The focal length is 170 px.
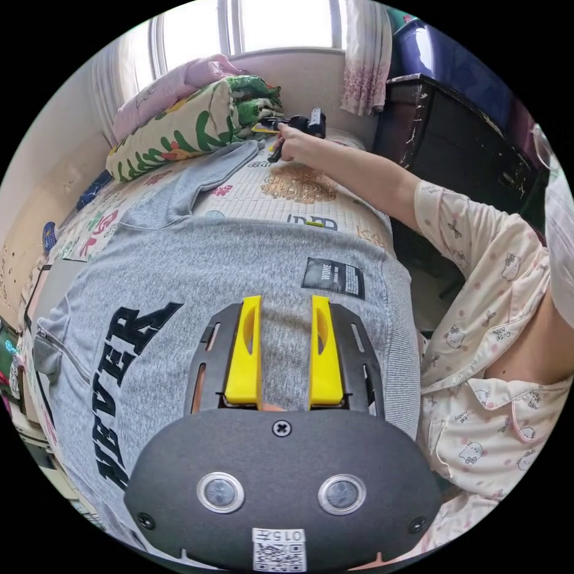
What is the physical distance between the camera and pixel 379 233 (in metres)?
0.272

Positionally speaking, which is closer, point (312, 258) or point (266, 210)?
point (312, 258)

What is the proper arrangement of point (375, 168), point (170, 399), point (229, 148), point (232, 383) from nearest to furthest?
point (232, 383), point (170, 399), point (375, 168), point (229, 148)

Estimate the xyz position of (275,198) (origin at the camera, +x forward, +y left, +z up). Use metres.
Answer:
(0.296, 0.022, 0.165)

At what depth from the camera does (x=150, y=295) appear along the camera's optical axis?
0.636ft

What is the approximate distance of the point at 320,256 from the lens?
8.62 inches

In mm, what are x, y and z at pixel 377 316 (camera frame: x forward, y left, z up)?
(167, -97, -31)

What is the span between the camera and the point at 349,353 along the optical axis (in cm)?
7.7

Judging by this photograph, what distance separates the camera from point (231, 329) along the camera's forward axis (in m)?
0.088

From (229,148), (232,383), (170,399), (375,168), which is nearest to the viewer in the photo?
(232,383)

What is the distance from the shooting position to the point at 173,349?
0.518 ft

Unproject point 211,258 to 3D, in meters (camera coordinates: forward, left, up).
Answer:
(0.225, 0.105, 0.040)

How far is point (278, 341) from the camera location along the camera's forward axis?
15.5 cm

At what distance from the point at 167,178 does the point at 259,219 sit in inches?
19.02

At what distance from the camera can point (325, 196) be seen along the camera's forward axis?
1.019 ft

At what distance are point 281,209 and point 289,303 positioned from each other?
7.14 inches

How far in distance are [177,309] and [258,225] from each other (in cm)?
16.3

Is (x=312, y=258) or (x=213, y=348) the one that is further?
(x=312, y=258)

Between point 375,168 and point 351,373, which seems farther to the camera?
point 375,168

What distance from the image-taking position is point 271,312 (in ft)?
0.559

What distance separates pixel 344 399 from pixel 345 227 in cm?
25.9

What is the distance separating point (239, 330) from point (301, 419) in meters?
0.057

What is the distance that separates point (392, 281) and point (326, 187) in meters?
0.248
